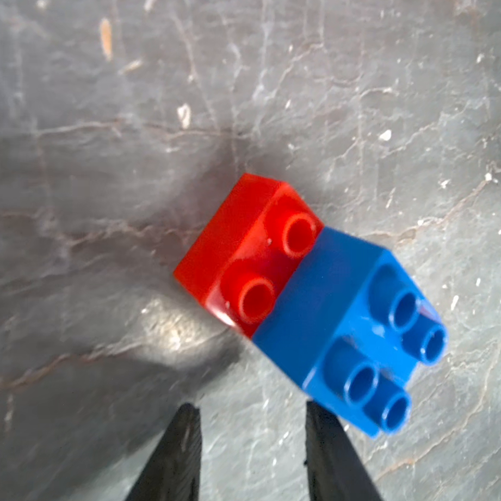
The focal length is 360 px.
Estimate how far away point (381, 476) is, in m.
0.16
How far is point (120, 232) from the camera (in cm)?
8.4
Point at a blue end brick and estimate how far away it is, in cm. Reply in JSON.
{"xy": [350, 330], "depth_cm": 8.1}
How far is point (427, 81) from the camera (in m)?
0.13
